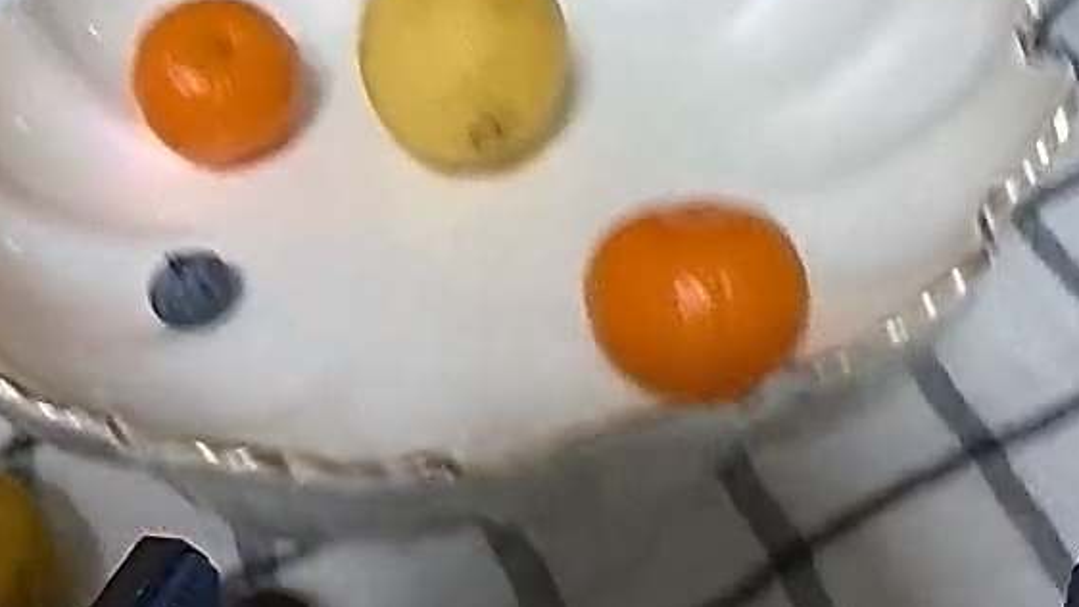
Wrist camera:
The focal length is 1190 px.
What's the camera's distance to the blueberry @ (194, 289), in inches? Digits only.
10.6
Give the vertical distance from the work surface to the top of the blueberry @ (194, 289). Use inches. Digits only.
0.9
